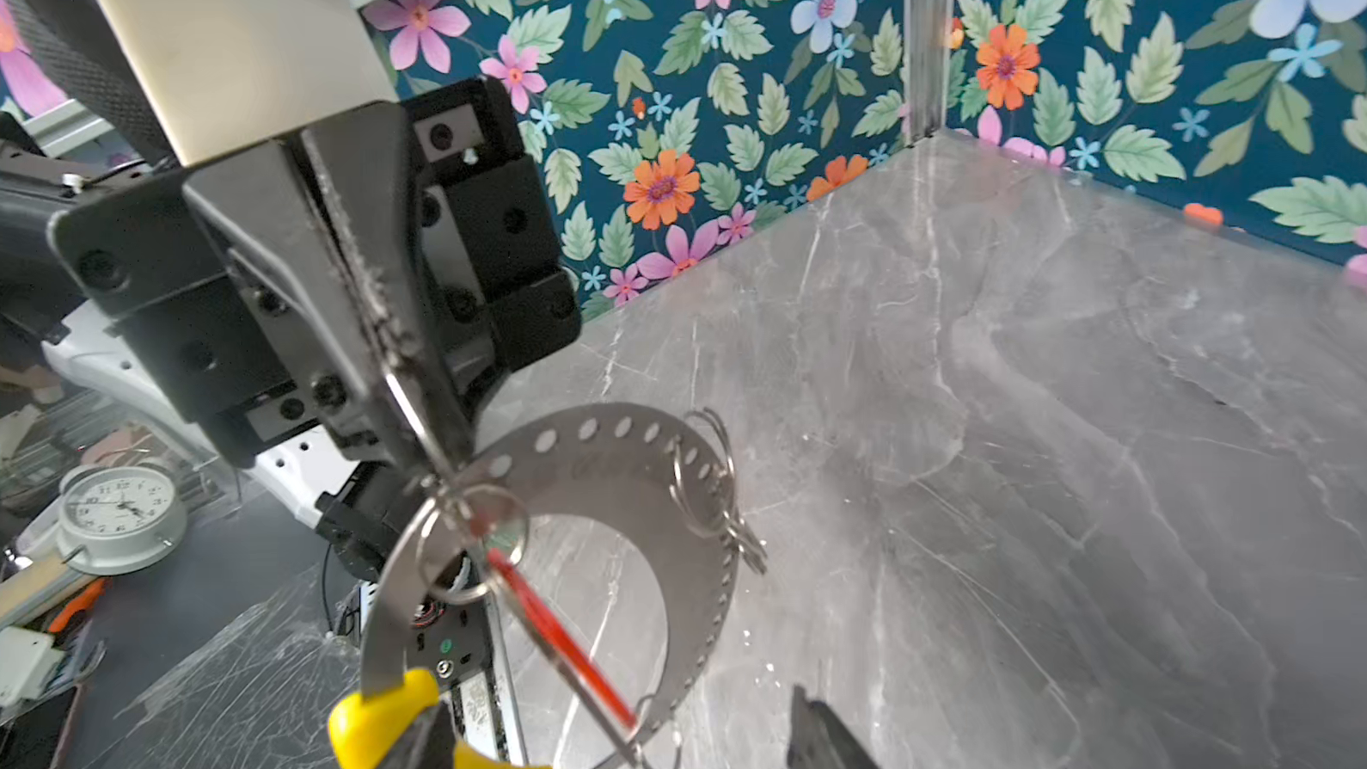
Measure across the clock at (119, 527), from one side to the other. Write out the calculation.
True span: about 12.0 cm
Opposite edges: (116, 466), (123, 574)
Apparent span = sqrt((123 - 116)^2 + (574 - 466)^2) = 108 px
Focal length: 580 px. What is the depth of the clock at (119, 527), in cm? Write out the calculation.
Depth = focal length * true span / apparent span = 580 * 12.0 / 108 = 64.4 cm
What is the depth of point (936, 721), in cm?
34.7
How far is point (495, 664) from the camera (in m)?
0.462
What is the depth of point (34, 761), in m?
0.535
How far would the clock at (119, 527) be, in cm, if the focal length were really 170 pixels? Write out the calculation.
Depth = focal length * true span / apparent span = 170 * 12.0 / 108 = 18.9 cm
